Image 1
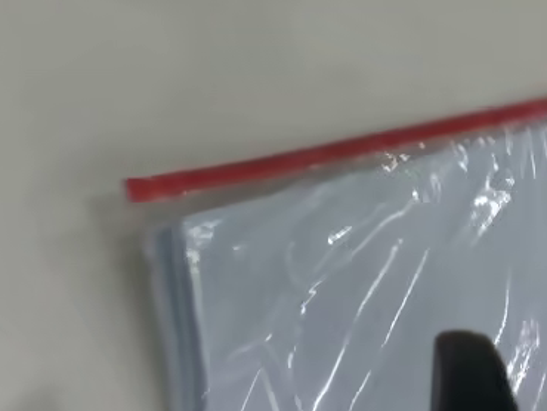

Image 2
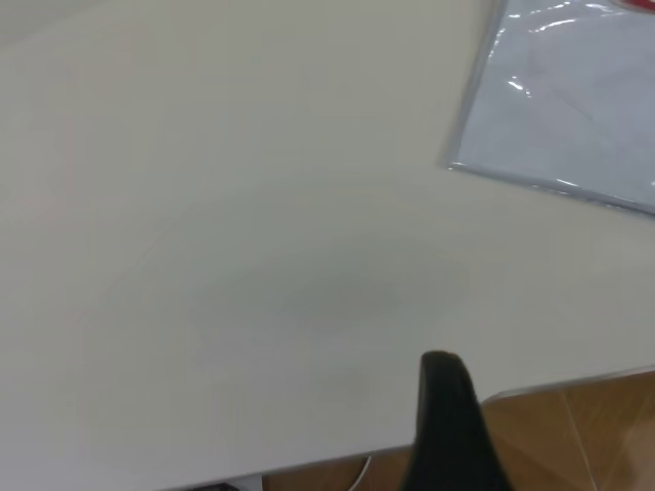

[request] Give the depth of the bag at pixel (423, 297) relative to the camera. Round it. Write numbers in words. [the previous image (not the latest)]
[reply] Forty-two centimetres
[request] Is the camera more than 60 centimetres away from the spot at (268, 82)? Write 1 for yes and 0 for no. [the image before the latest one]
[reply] 0
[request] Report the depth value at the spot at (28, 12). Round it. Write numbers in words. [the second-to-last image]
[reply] Thirty-seven centimetres
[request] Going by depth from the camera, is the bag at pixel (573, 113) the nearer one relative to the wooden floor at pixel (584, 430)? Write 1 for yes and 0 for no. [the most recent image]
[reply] 1
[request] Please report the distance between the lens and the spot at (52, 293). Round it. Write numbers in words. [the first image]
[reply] Thirty-five centimetres
